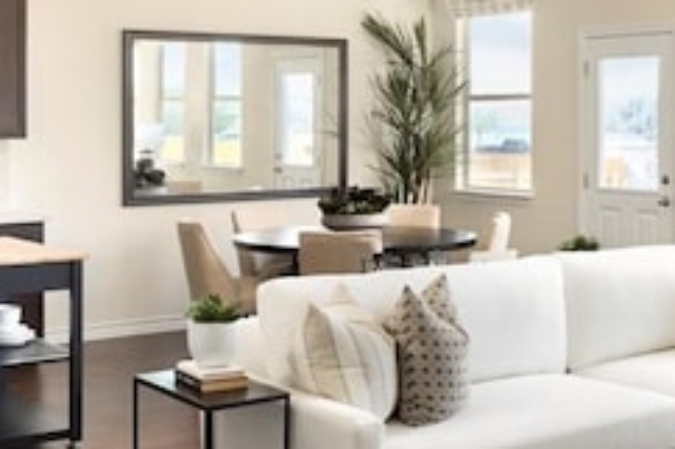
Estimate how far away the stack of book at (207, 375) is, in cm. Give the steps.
Endpoints: (174, 374), (249, 383)
True size ~ 21.9 cm
Apparent size = sqrt((249 - 174)**2 + (383 - 374)**2) = 76 px
Focal length ~ 1220 px
Depth = focal length * true size / apparent size = 1220 * 21.9 / 76 = 351.6 cm
